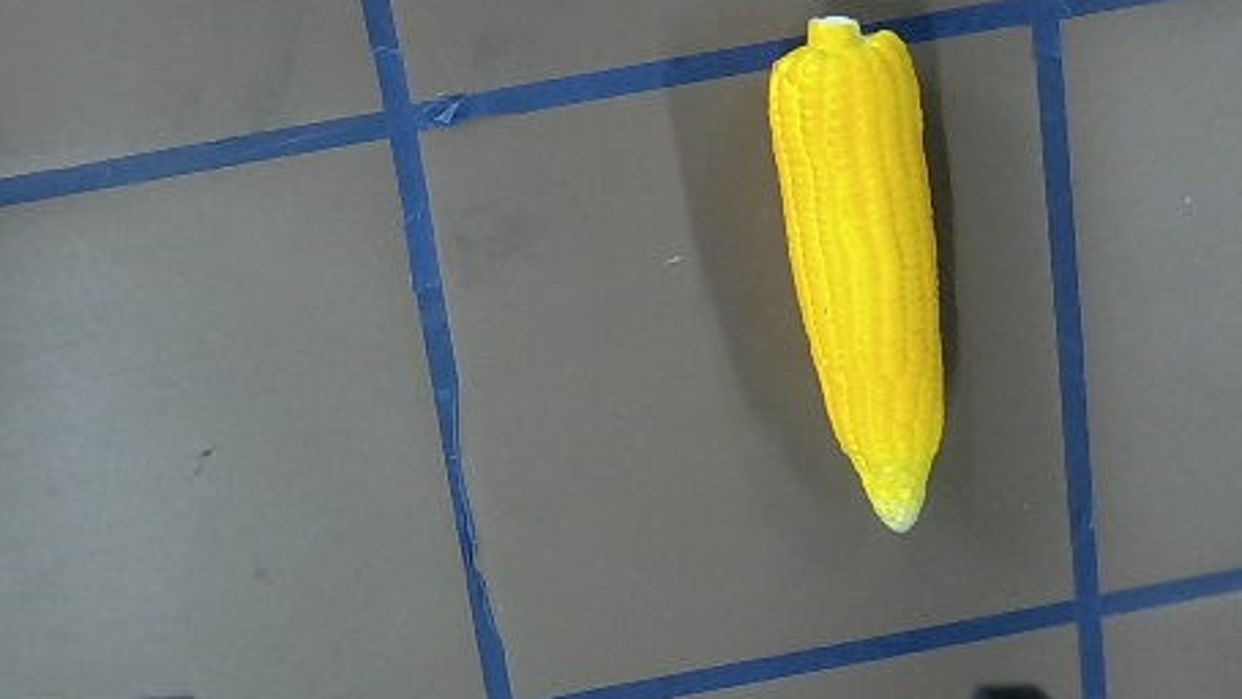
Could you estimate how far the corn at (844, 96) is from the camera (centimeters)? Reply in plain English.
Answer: The camera sees the corn at (844, 96) at a depth of 42.1 cm.
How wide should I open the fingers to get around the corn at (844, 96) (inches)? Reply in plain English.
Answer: The breadth of the corn at (844, 96) is about 1.8 in.
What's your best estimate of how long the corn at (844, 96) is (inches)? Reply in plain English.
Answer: Along its longest axis, the corn at (844, 96) measures 7.5 in.
